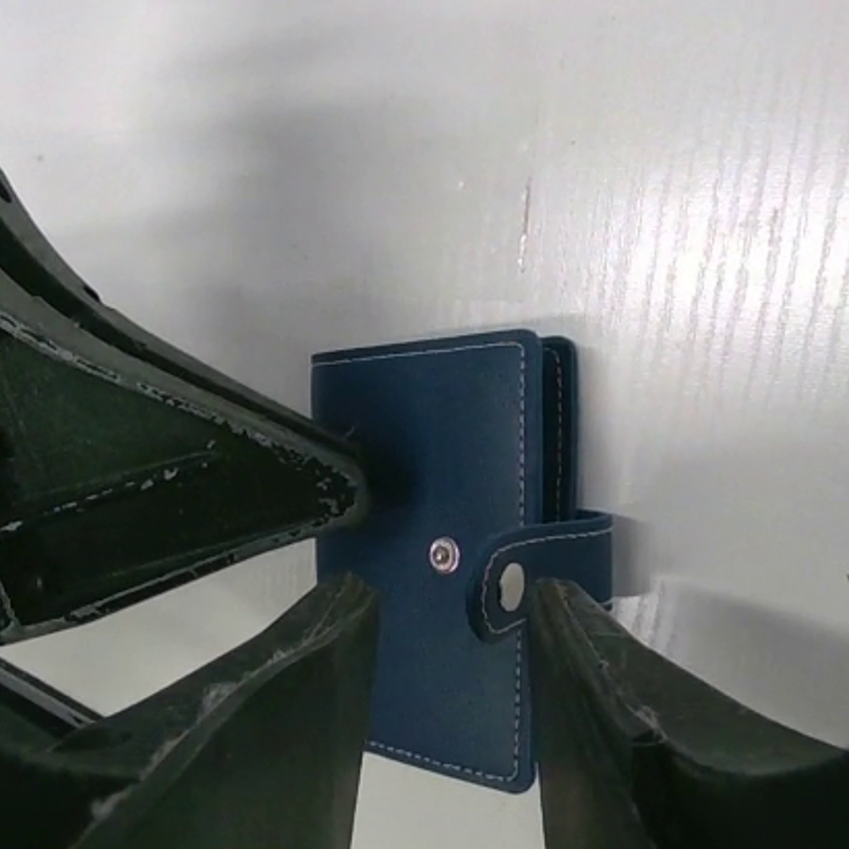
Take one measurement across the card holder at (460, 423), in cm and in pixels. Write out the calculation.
Actual size ≈ 10.3 cm
Edges: (458, 337), (470, 780)
Size in the image = √((470 − 458)² + (780 − 337)²) = 443 px
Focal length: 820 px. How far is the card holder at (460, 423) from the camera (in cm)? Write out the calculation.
Distance from the camera = focal length × actual size ÷ size in the image = 820 × 10.3 ÷ 443 = 19.1 cm
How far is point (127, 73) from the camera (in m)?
0.274
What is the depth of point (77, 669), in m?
0.318
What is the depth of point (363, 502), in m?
0.193
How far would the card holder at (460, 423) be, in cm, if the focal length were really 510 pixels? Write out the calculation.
Distance from the camera = focal length × actual size ÷ size in the image = 510 × 10.3 ÷ 443 = 11.9 cm
